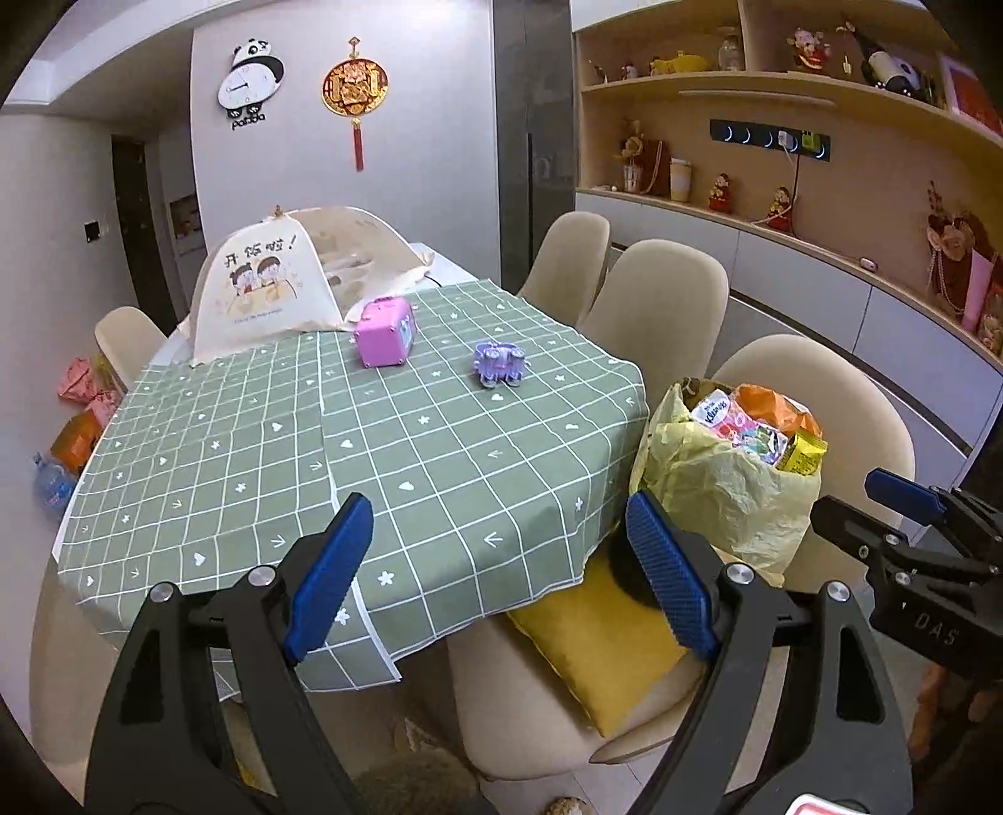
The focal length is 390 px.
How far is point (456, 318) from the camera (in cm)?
72.1
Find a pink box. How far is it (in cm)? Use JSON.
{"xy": [384, 332], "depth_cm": 53.3}
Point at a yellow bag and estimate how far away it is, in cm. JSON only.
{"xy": [750, 510], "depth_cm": 28.7}
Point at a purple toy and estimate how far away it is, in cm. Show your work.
Pixel: (496, 360)
Edges: (473, 364), (525, 364)
Size in pixels = 525 - 473 = 52 px
Real size ≈ 6.9 cm
Depth = focal length · real size / size in pixels = 390 · 6.9 / 52 = 51.8 cm
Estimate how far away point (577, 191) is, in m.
1.45
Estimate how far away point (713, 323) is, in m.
0.74
